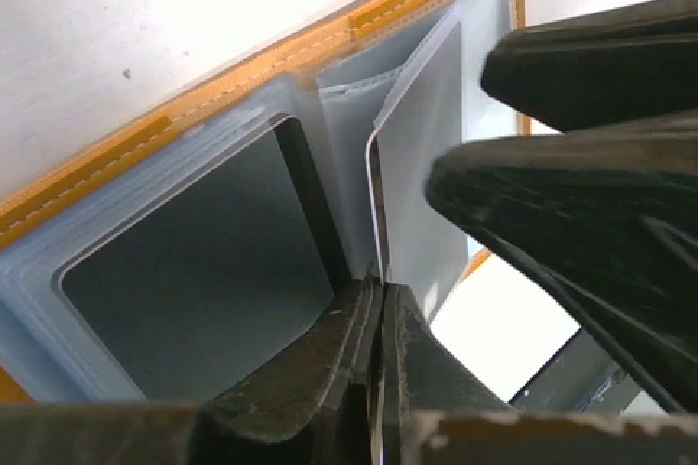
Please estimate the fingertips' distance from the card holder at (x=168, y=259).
roughly 0.051 metres
